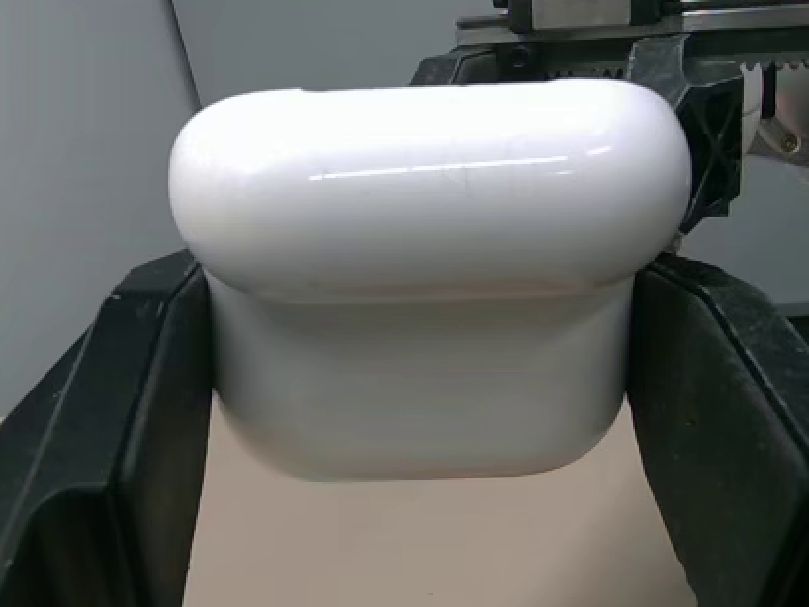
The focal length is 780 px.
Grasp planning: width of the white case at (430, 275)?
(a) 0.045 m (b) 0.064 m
a
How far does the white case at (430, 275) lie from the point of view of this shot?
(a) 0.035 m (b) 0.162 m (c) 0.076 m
c
